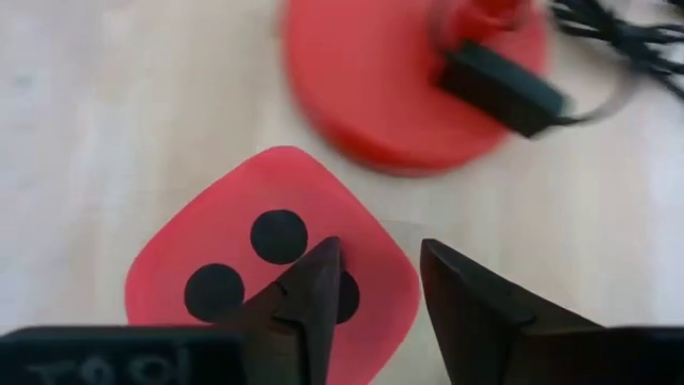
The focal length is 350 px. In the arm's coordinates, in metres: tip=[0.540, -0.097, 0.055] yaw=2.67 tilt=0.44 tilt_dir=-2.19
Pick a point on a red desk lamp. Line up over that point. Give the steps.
Red desk lamp: at (364, 55)
Going straight down, the gripper lands at: (373, 249)
Gap right in the image ≈ -0.002 m
Gap up in the image ≈ 0.074 m
Image right, in the arm's axes = (cos(yaw), sin(yaw)) = (cos(2.67), sin(2.67)) = (-0.891, 0.454)
Image up, in the arm's axes = (-sin(yaw), cos(yaw)) = (-0.454, -0.891)
Move = gap right × image right + gap up × image up = -0.002 × (-0.891, 0.454) + 0.074 × (-0.454, -0.891) = (-0.032, -0.067) m
Goal = tip + move = (0.540, -0.097) + (-0.032, -0.067) = (0.508, -0.164) m
Distance to move = √((-0.032)² + (-0.067)²) = 0.074 m
Lined up before the move (within 0.02 m)? 0.074 ≥ 0.02, so no
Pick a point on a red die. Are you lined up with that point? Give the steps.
Red die: at (279, 204)
Going straight down, the gripper lands at: (373, 249)
Gap right in the image ≈ -0.032 m
Gap up in the image ≈ 0.015 m
Image right, in the arm's axes = (cos(yaw), sin(yaw)) = (cos(2.67), sin(2.67)) = (-0.891, 0.454)
Image up, in the arm's axes = (-sin(yaw), cos(yaw)) = (-0.454, -0.891)
Move = gap right × image right + gap up × image up = -0.032 × (-0.891, 0.454) + 0.015 × (-0.454, -0.891) = (0.022, -0.028) m
Goal = tip + move = (0.540, -0.097) + (0.022, -0.028) = (0.562, -0.125) m
Distance to move = √(0.022² + (-0.028)²) = 0.036 m
Lined up (within 0.02 m)? 0.036 ≥ 0.02, so no
